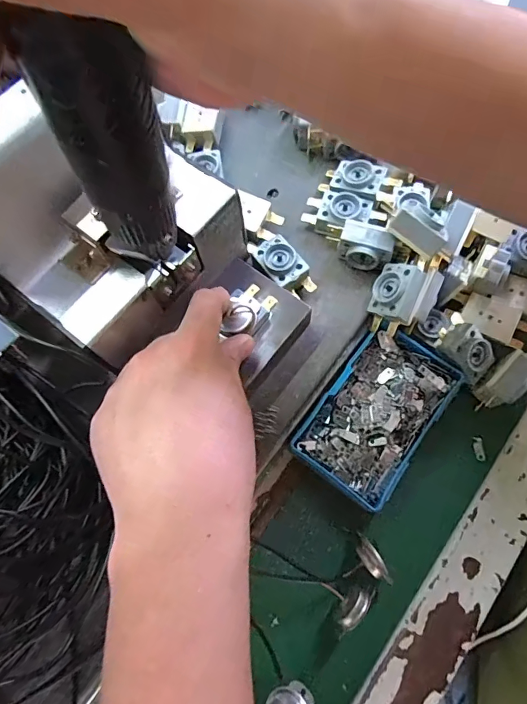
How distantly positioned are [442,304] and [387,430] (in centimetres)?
10.5

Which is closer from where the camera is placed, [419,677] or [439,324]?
[419,677]

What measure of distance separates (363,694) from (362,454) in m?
0.142

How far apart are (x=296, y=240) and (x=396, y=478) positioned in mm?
187

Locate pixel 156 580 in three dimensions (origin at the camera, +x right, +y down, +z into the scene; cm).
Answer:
(-3.8, 8.1, 15.4)

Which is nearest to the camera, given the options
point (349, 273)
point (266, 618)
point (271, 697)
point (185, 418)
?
point (185, 418)

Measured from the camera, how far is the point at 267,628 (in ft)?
0.912

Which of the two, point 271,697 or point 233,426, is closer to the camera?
point 233,426

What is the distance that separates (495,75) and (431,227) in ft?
0.430

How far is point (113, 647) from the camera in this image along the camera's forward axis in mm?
154

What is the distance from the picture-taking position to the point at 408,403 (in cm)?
30.6

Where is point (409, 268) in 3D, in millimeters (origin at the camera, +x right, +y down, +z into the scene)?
(99, -57, 294)

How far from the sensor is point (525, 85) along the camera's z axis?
6.32 inches

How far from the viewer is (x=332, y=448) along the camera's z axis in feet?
0.990

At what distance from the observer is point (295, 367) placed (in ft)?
0.989

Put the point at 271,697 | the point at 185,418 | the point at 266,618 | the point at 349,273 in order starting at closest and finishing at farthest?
the point at 185,418 → the point at 271,697 → the point at 266,618 → the point at 349,273

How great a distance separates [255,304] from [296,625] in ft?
0.693

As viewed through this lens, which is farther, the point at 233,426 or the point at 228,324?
the point at 228,324

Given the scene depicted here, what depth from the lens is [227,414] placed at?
7.78 inches

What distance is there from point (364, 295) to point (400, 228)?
0.052 metres

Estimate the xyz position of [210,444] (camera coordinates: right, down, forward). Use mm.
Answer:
(-22, 39, 184)

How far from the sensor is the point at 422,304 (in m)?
0.303

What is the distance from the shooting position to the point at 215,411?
19.5 centimetres
